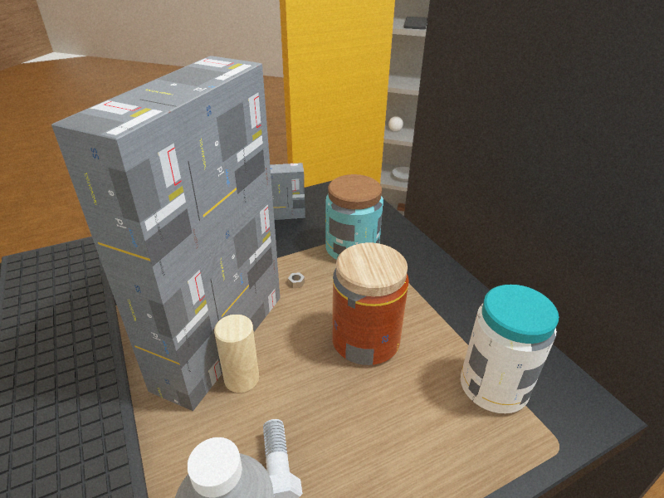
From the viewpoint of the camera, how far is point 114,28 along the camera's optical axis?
3.914 m

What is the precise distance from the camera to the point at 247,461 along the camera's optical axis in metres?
0.311

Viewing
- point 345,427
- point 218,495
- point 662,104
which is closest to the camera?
point 218,495

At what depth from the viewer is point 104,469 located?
0.416m

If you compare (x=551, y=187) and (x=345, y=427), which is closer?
(x=345, y=427)

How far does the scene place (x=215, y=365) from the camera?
500mm

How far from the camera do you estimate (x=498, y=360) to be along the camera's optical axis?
0.437m

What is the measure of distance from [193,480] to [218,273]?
22.0 centimetres

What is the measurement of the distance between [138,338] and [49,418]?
0.396 ft

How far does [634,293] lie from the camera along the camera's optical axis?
594mm

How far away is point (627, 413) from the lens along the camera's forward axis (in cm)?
48.5

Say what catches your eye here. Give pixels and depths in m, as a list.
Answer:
- box (288,191): 0.731 m
- jar (508,348): 0.423 m

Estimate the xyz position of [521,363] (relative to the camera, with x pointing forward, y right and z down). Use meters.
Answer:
(0.430, 0.171, 0.104)

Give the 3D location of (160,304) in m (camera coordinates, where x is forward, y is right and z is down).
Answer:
(0.393, -0.141, 0.045)

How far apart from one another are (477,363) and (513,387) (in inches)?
1.49

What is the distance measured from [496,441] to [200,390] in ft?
0.972

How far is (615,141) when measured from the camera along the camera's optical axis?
562 mm

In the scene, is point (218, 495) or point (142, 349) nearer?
point (218, 495)
